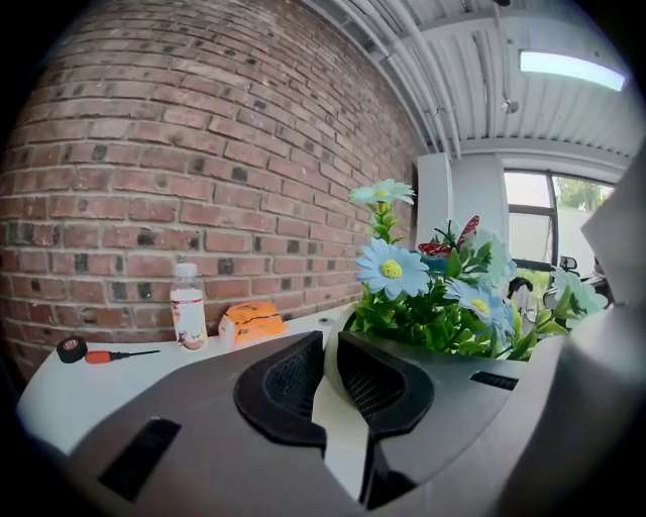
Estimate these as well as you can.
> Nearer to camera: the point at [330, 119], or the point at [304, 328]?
The point at [304, 328].
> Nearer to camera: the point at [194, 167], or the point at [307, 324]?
The point at [194, 167].
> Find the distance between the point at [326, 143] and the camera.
~50.1 cm.
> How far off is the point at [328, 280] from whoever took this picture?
~59.6 cm.
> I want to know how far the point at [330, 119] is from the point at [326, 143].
~12.8 cm.
